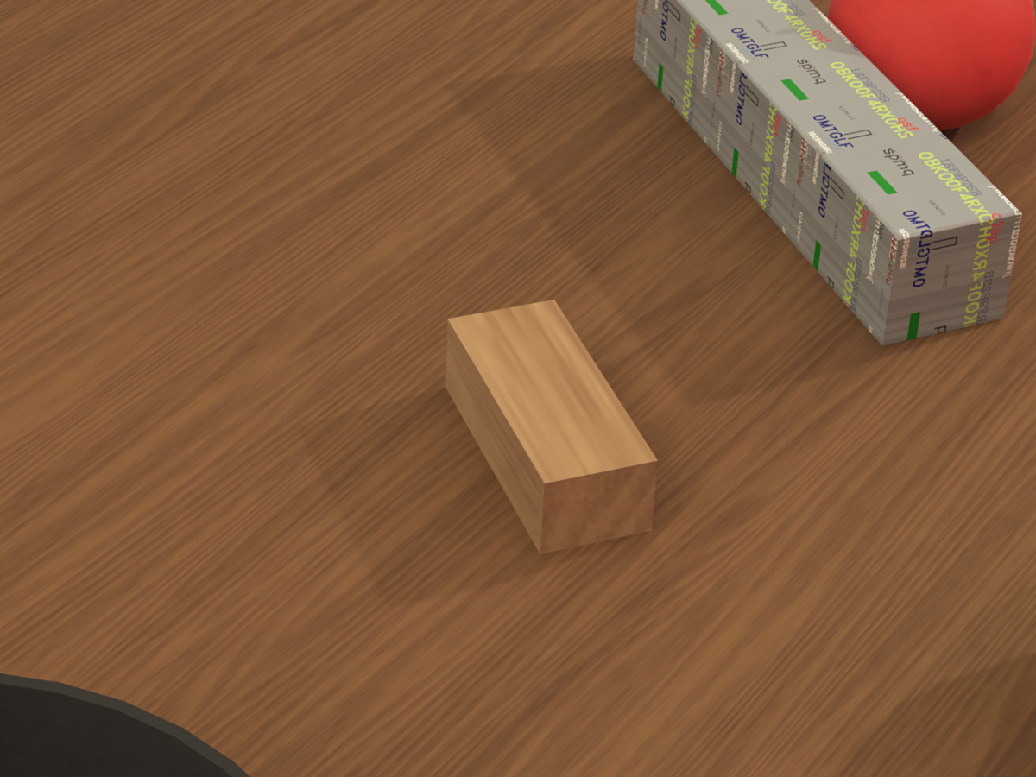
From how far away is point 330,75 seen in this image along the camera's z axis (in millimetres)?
967

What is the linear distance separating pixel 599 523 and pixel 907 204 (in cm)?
15.1

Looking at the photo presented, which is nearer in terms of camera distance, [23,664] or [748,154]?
[23,664]

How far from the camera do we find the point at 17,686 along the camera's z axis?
582 mm

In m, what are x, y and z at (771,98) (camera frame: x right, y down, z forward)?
(0.080, -0.092, 0.889)

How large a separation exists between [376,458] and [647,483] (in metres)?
0.082

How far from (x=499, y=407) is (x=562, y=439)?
0.022 m

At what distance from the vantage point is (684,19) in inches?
36.85

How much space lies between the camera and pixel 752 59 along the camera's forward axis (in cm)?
90.8

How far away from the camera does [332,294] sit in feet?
2.831

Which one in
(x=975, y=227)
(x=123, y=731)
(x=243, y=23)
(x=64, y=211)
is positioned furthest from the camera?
(x=243, y=23)

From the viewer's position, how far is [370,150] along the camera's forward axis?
93.0 cm

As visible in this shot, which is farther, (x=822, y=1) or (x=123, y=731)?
(x=822, y=1)

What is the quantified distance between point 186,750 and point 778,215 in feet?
1.261

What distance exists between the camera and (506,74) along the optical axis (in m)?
0.972

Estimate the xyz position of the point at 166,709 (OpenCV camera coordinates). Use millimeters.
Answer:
(-90, 82, 714)

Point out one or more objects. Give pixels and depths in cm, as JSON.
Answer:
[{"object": "block", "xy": [550, 426], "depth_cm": 77.4}]

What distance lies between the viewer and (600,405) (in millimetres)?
783
